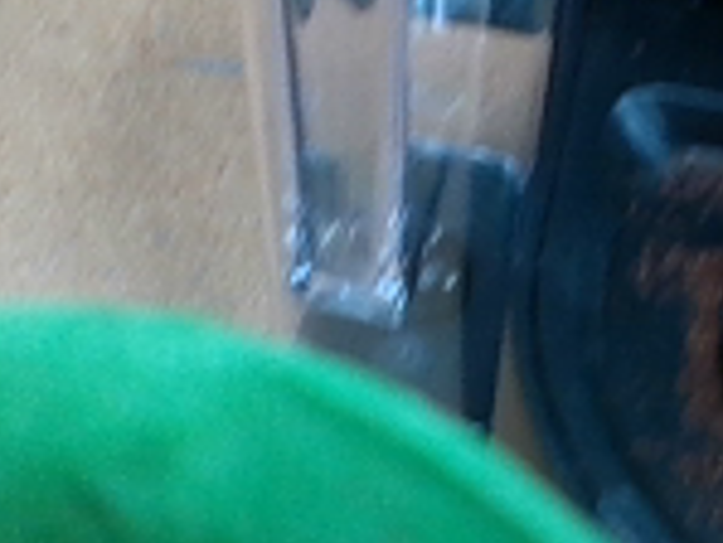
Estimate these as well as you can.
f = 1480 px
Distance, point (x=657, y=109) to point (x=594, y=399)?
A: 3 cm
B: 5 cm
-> B
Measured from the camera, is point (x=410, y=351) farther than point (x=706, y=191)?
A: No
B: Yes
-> B
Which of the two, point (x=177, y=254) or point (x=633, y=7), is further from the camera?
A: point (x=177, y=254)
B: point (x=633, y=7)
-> A
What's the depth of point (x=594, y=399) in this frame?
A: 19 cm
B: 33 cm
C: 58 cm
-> A
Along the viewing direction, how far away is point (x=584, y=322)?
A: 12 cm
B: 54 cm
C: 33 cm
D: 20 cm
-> D
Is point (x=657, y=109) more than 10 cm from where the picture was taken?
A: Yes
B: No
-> A
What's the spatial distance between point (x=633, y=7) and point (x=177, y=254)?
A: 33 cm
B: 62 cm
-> A
